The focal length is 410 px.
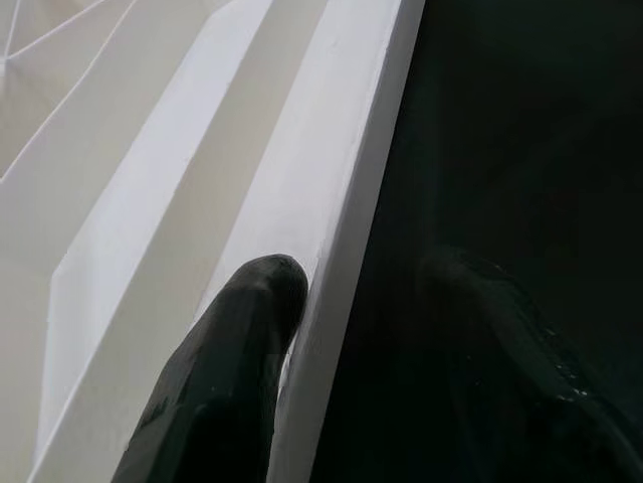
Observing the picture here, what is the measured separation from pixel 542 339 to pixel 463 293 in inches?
0.66

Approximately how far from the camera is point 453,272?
83mm

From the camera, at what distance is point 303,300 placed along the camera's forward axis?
0.089m

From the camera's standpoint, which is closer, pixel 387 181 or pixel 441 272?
pixel 441 272

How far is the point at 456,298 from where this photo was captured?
78 mm

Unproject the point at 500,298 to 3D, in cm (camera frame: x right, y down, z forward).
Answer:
(3.0, 1.0, 7.2)

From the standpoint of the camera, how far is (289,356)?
0.089 metres

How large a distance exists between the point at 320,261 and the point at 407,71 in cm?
9.9

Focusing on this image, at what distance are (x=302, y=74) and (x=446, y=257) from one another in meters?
0.147

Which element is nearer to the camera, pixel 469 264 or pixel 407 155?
pixel 469 264

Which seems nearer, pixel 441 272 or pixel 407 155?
pixel 441 272

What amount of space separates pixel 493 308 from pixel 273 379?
0.128 ft

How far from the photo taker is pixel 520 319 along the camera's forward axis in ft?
0.217

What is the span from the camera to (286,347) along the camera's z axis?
0.284ft

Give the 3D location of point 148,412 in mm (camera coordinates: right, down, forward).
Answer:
(-27, 26, 63)

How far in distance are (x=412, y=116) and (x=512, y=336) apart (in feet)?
0.393

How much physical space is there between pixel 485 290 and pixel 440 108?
102 mm

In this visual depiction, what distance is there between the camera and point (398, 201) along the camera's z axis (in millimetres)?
148

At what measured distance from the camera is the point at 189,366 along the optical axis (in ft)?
0.205

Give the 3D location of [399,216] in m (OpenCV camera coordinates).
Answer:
(0.026, -0.009, 0.146)

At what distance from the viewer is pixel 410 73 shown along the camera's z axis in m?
0.173
